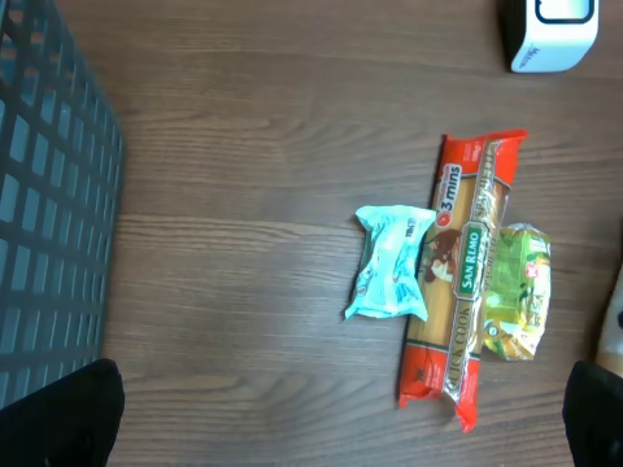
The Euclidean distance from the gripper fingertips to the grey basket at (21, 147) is 26.4 centimetres.
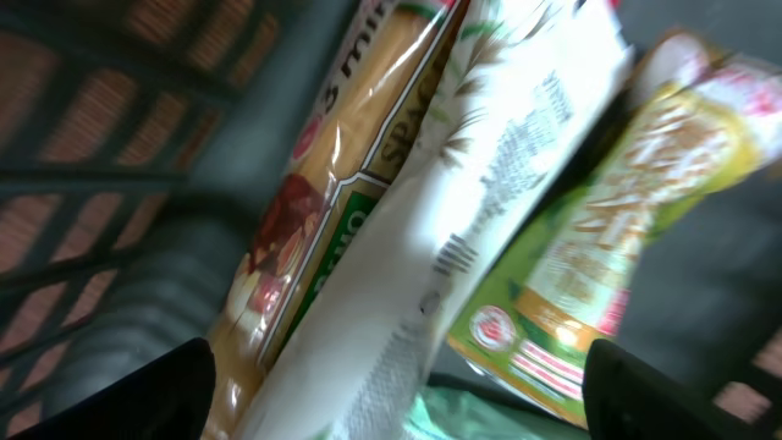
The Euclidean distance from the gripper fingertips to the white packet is 1.4 centimetres.
